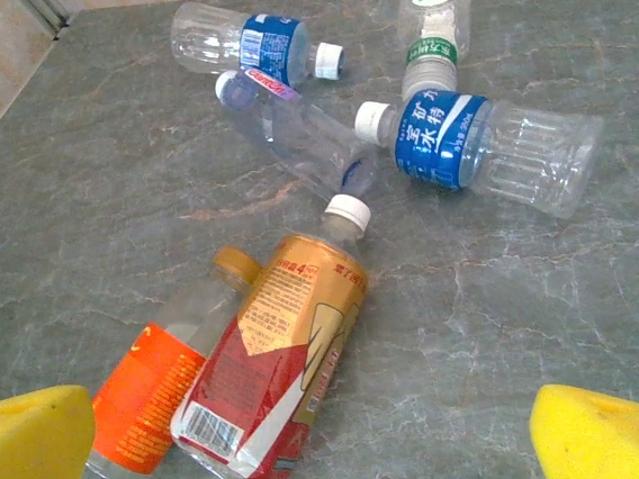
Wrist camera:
If the gripper were directly over the blue label seen at (437, 119) but should be over the blue-labelled bottle seen at (214, 41), which way should it shift to correct the error, right or left? left
Would the blue label seen at (437, 119) be on the right or left hand side of a person looking over the camera's shoulder? right
After giving the photo a quarter turn to the left, is the gripper below or above the blue-labelled bottle seen at (214, 41)? above
